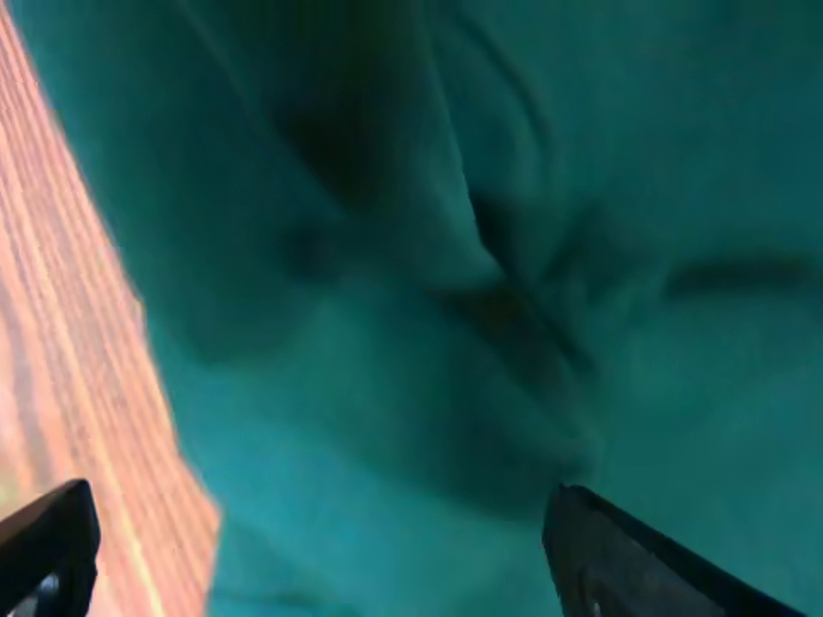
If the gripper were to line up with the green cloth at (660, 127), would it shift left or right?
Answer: Right.
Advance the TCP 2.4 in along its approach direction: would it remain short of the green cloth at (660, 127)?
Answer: Yes.
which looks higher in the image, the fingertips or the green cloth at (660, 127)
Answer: The green cloth at (660, 127).
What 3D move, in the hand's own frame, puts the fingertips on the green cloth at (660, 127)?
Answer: 3.6 in to the right; 2.1 in up; 3.6 in forward.
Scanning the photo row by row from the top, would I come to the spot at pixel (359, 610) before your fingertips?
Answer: No.
